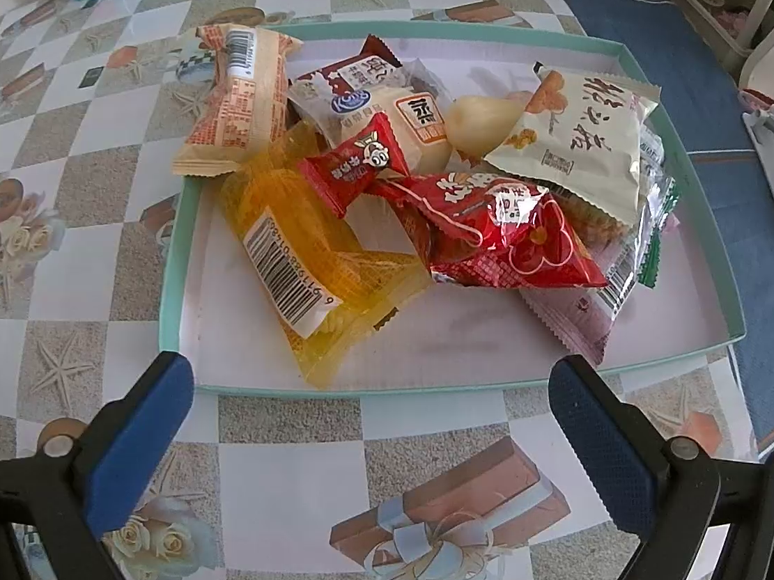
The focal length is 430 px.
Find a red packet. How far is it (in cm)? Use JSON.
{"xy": [350, 168], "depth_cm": 17.1}
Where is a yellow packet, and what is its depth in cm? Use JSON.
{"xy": [330, 291], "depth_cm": 16.4}
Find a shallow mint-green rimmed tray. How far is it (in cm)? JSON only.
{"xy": [458, 338], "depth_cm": 19.7}
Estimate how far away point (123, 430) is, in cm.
6.6
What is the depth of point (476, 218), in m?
0.137
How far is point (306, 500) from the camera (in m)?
0.160
